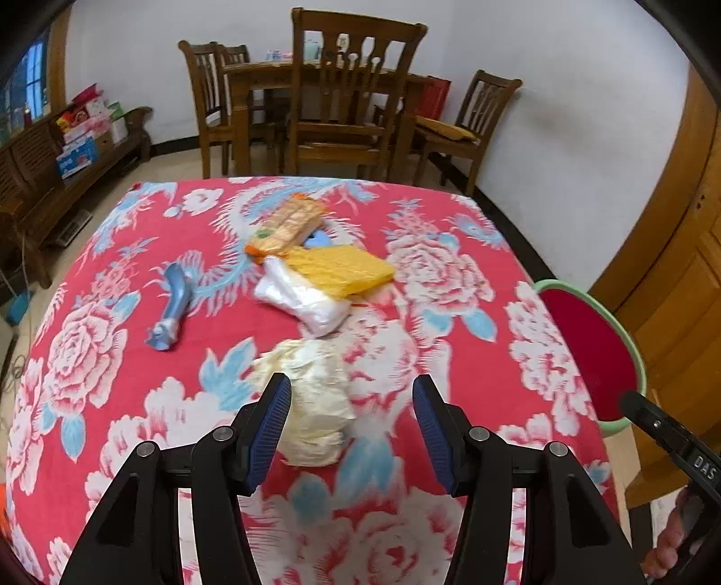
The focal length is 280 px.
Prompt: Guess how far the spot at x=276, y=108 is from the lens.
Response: 149.9 centimeters, roughly.

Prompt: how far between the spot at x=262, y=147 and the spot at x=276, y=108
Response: approx 44.6 centimeters

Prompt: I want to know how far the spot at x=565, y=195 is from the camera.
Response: It's 94.5 centimeters away.

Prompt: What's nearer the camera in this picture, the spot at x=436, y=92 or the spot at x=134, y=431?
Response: It looks like the spot at x=134, y=431 is nearer.

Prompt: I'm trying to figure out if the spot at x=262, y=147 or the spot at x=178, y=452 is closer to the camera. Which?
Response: The spot at x=178, y=452, I think.

